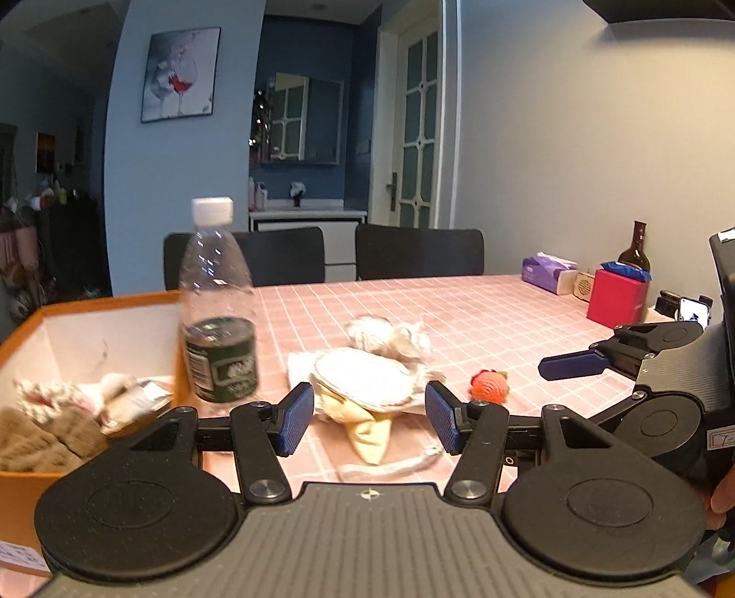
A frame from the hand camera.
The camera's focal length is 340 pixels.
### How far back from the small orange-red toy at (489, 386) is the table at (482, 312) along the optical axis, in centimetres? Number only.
31.9

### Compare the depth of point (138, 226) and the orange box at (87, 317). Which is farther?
point (138, 226)

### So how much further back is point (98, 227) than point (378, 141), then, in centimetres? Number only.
65.1

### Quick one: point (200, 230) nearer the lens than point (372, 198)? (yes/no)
Yes.

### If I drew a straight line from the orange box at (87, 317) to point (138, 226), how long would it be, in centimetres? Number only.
170.9

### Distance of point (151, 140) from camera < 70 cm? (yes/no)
No.

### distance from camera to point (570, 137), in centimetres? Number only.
81.4

